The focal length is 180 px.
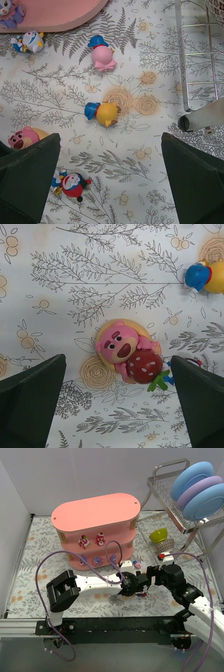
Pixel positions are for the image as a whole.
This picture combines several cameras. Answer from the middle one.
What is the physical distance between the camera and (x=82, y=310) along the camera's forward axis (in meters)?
0.182

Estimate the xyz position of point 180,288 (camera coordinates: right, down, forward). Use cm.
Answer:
(7.1, -4.9, 18.7)

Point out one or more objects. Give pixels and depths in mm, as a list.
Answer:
- strawberry (145, 367): 145 mm
- yellow hat (221, 276): 161 mm

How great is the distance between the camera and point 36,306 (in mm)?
177

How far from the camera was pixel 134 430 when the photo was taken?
0.720ft

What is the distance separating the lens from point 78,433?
0.212 metres

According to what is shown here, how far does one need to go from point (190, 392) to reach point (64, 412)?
5.86 inches

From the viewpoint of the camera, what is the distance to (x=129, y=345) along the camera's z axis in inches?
6.08

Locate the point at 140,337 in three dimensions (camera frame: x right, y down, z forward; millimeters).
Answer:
(26, 1, 168)

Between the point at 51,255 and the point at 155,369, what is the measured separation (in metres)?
0.136

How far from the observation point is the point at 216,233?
0.178 meters

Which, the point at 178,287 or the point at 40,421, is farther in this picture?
the point at 178,287

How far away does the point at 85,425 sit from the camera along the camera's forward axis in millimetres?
211

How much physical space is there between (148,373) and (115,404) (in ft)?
0.278

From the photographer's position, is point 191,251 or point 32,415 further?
point 191,251

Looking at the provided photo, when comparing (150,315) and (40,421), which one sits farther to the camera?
(150,315)

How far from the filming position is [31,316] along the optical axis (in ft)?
0.584

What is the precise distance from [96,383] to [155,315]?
0.321ft
